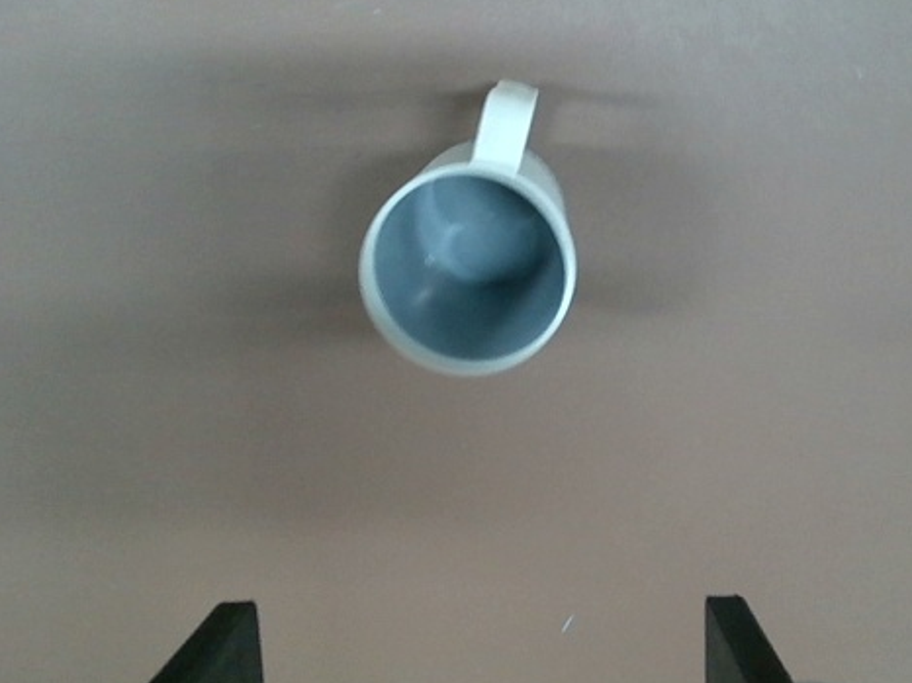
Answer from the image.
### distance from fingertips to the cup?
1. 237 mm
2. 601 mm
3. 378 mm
1.

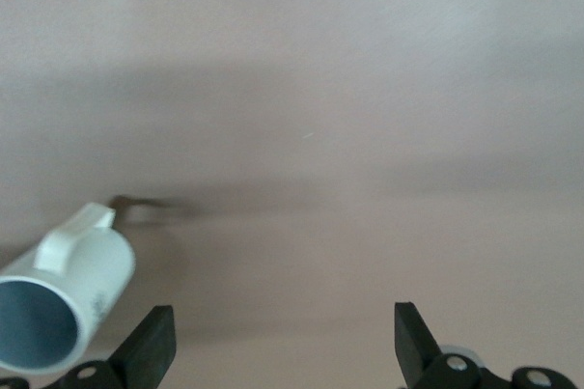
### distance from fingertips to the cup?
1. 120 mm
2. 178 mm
2.

